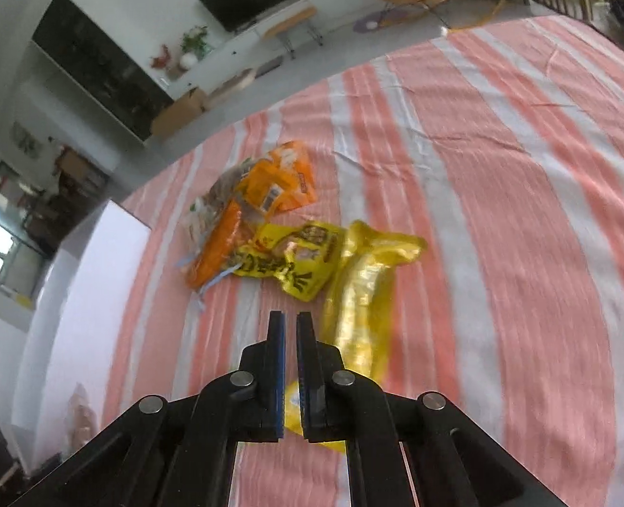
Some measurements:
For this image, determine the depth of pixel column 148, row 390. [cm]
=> 24.7
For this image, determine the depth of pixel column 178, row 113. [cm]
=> 253.9
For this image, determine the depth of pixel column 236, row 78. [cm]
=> 249.4
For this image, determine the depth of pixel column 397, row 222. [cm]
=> 22.0
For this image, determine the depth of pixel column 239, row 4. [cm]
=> 190.9
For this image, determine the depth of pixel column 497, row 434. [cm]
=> 13.1
